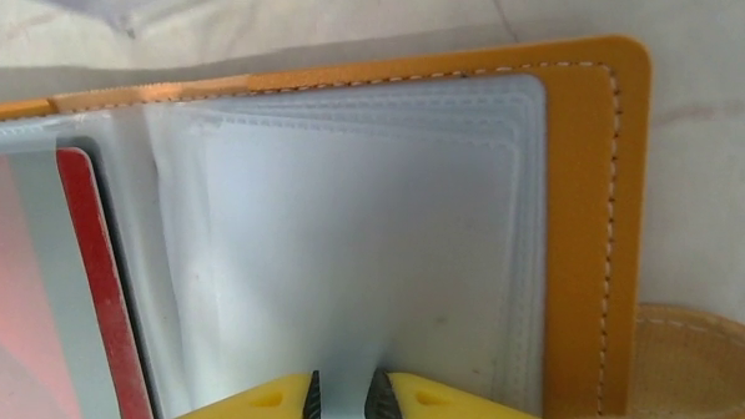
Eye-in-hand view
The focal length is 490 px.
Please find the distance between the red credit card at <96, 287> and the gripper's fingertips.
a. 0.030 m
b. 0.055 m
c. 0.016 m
b. 0.055 m

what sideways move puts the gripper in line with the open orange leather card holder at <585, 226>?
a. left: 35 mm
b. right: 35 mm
b. right: 35 mm

